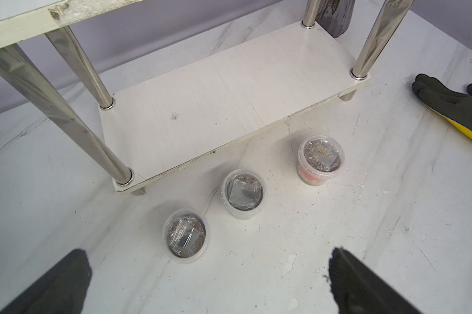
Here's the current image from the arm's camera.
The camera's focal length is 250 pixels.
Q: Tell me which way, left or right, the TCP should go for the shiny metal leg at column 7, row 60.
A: Left.
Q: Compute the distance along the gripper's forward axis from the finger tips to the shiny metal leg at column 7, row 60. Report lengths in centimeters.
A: Approximately 12.0 centimetres.
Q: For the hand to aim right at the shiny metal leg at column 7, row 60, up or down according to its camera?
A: Up.
